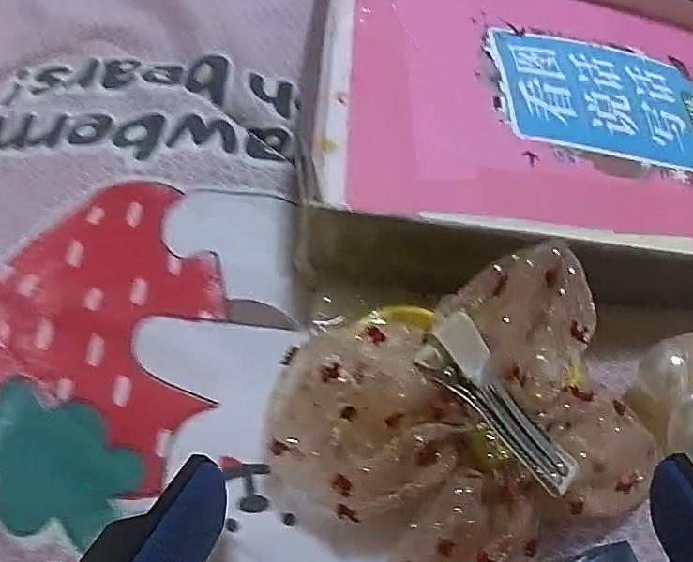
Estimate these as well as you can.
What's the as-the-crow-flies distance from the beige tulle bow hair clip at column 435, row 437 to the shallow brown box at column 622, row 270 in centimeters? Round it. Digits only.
9

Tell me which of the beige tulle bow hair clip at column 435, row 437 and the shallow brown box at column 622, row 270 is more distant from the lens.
shallow brown box

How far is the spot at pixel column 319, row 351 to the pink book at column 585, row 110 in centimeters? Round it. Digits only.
18

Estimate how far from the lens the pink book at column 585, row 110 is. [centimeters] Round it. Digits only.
24

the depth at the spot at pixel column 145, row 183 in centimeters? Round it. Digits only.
19

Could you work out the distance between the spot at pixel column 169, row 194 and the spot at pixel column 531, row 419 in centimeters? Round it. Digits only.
14

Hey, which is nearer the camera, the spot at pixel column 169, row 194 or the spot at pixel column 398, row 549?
spot at pixel column 398, row 549

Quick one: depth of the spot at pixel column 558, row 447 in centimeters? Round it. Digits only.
12

